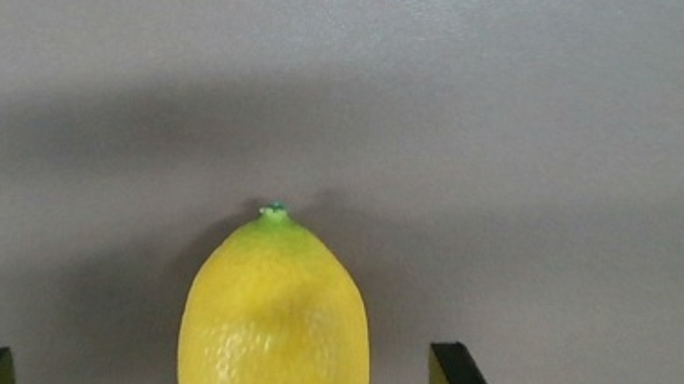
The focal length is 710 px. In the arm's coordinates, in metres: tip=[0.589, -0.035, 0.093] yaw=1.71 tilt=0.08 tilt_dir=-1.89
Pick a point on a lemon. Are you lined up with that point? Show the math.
Lemon: at (273, 352)
Spot straight below the gripper: (243, 290)
Offset right in the image: about 0.010 m
Offset up in the image: about -0.016 m
Image right, in the arm's axes = (cos(yaw), sin(yaw)) = (cos(1.71), sin(1.71)) = (-0.139, 0.990)
Image up, in the arm's axes = (-sin(yaw), cos(yaw)) = (-0.990, -0.139)
Move = offset right * image right + offset up * image up = 0.010 * (-0.139, 0.990) + (-0.016) * (-0.990, -0.139) = (0.014, 0.012) m
Target = tip + move = (0.589, -0.035) + (0.014, 0.012) = (0.603, -0.023) m
Length of the move = sqrt(0.014^2 + 0.012^2) = 0.018 m
Lined up (within 0.02 m)? 0.018 < 0.02, so yes
